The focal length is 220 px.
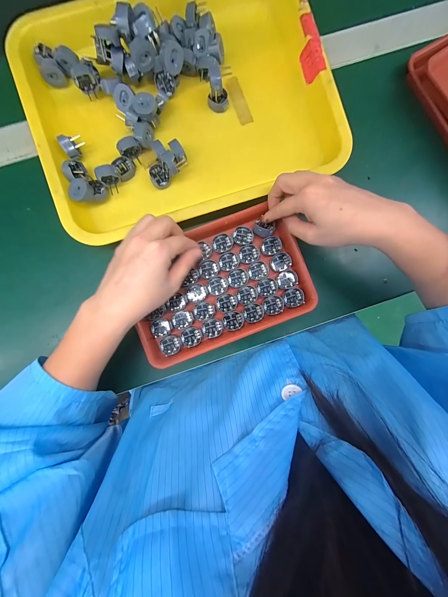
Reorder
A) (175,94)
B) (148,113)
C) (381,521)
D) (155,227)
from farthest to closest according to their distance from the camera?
(175,94) > (148,113) > (155,227) > (381,521)

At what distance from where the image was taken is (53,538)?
0.503ft

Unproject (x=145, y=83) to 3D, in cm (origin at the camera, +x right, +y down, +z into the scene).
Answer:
(-11.0, -30.2, 31.4)

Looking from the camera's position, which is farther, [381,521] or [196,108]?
[196,108]

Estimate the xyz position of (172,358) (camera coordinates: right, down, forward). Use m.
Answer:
(-0.068, 0.080, 0.295)

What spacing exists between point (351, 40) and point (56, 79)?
1.400 ft

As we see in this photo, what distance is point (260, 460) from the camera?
17.2 cm

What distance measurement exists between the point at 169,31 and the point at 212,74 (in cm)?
9.7

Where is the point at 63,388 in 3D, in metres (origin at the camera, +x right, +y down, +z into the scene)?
(-0.148, 0.083, 0.207)

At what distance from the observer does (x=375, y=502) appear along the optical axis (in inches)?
5.67

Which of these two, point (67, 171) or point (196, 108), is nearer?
point (67, 171)

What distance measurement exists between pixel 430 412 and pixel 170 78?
459mm

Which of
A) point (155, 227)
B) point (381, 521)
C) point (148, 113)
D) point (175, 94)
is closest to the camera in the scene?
point (381, 521)

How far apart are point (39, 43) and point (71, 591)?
21.30 inches

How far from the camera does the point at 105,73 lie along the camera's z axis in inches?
12.01

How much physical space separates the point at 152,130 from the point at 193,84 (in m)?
0.089

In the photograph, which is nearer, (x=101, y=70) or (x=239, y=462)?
(x=239, y=462)

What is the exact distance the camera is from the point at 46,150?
0.277 metres

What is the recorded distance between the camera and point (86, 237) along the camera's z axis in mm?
275

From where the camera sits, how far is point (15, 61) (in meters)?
0.276

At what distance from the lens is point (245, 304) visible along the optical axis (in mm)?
305

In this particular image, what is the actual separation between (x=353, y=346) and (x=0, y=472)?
0.351 meters

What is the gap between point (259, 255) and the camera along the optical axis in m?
0.307
